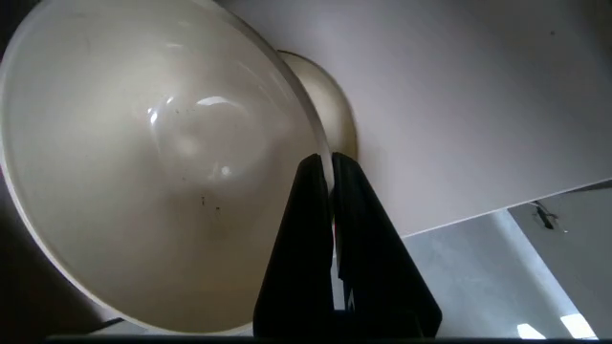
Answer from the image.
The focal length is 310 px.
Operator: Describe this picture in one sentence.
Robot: A black gripper holds the rim of a shiny cream bowl, with another rounded cream item partly hidden behind it and a pale flat surface to the right.
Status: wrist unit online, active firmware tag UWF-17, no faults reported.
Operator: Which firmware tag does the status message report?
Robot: UWF-17
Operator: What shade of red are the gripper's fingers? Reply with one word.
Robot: Black
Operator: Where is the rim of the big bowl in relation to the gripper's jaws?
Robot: The rim is between the two black jaws.
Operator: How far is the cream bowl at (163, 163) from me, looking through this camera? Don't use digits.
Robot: one hundred eighty-seven millimetres
